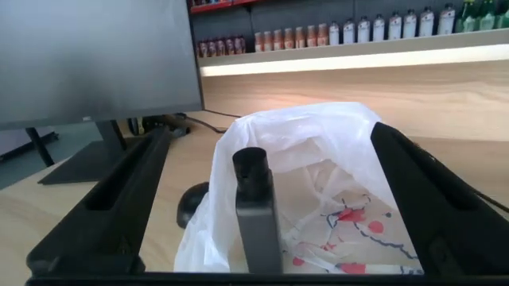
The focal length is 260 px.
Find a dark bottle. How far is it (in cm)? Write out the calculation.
Location: (255, 199)
Edges: (237, 213), (276, 209)
Size in the image = √((276 - 237)² + (213 - 209)²) = 39 px
Real size ≈ 3.4 cm
Depth = focal length · real size / size in the image = 260 · 3.4 / 39 = 22.7 cm
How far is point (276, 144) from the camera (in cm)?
37.4
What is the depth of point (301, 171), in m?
0.40
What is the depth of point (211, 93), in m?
0.64
